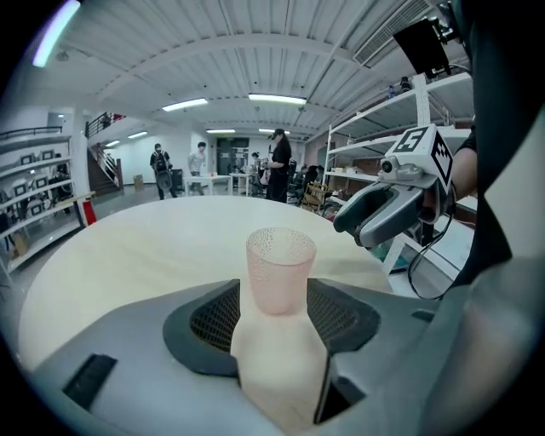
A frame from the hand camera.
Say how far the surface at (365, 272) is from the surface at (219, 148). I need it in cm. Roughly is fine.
649 centimeters
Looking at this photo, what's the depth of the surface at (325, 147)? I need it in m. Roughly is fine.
3.09 meters
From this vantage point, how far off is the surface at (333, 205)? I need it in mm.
1418 millimeters
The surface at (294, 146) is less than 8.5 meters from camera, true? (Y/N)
Y
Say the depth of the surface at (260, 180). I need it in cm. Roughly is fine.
405 centimeters
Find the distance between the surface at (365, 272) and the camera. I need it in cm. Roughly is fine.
25 centimeters
